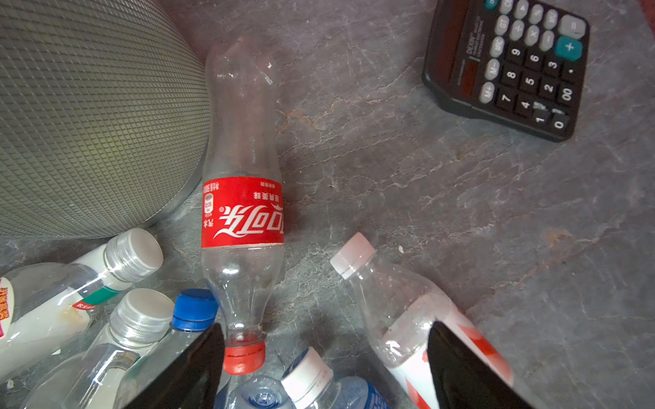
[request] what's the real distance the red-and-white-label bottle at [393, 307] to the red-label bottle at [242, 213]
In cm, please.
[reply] 11.7
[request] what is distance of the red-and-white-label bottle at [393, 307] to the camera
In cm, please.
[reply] 16.2
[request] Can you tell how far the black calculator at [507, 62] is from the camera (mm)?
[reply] 216
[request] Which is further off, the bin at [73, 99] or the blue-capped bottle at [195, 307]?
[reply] blue-capped bottle
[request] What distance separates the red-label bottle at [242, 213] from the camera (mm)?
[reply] 171
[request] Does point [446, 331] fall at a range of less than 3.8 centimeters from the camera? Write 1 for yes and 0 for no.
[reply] 0
